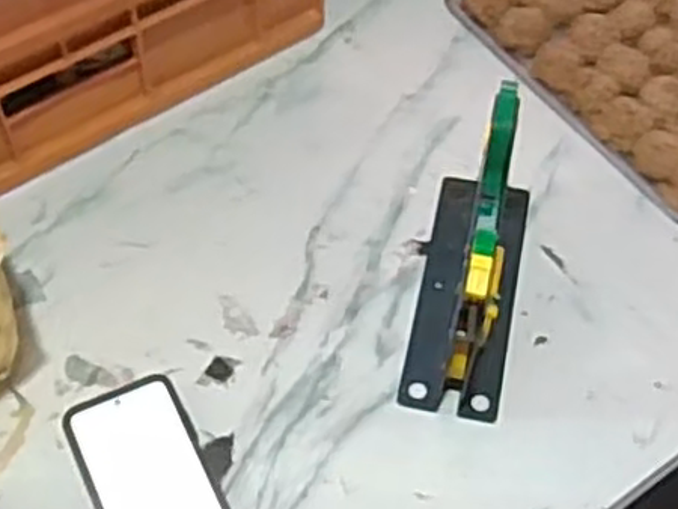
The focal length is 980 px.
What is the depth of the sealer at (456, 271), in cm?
70.1
